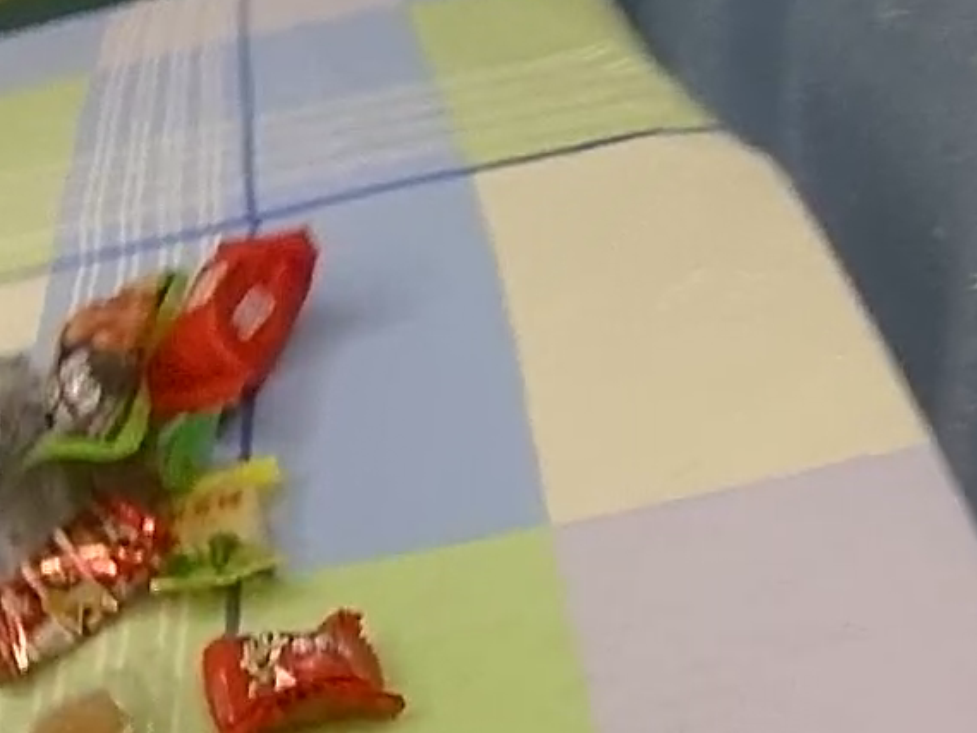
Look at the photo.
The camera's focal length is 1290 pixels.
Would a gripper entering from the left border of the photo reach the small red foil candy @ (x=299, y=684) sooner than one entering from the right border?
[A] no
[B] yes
B
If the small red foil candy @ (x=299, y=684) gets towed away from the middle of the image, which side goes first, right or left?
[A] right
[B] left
B
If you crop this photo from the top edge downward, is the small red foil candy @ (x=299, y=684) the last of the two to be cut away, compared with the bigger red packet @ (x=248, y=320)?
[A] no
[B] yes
B
